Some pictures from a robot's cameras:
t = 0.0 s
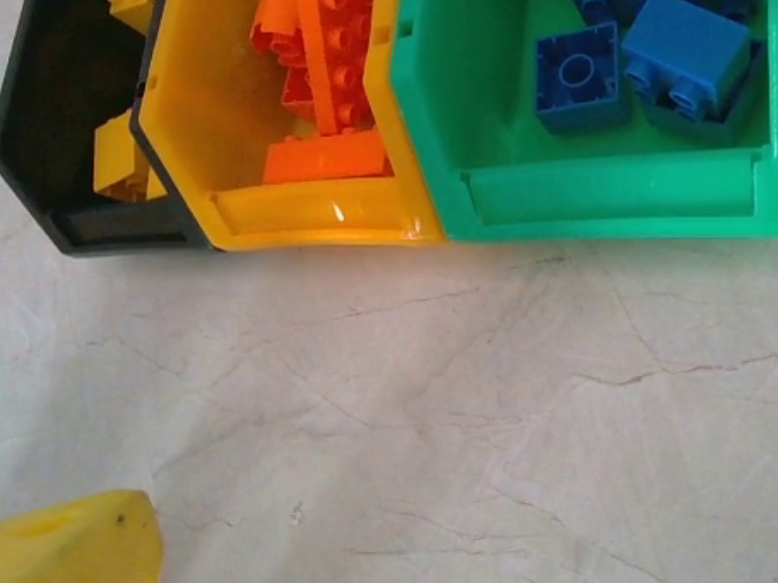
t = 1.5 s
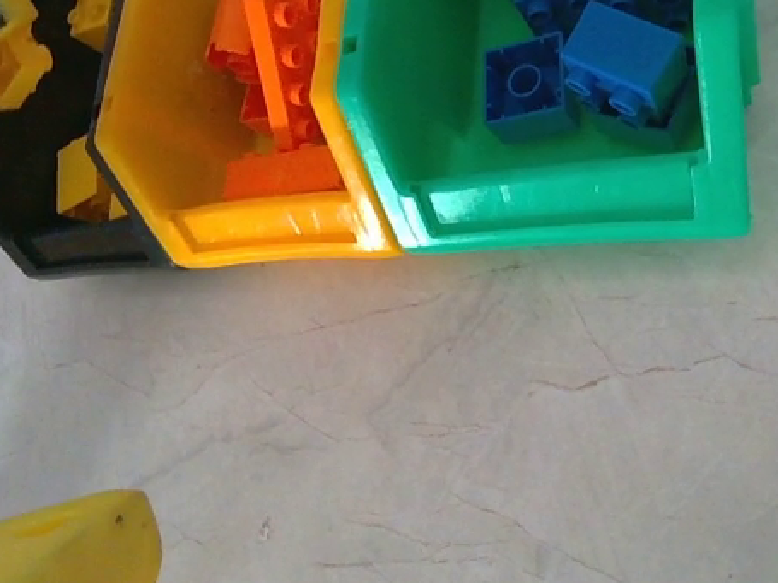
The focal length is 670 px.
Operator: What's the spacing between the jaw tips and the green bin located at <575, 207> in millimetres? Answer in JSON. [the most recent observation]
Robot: {"estimate_mm": 139}
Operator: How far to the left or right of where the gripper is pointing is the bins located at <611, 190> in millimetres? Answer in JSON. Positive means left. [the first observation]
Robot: {"left_mm": -44}
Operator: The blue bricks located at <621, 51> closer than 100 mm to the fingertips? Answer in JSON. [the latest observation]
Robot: {"estimate": false}
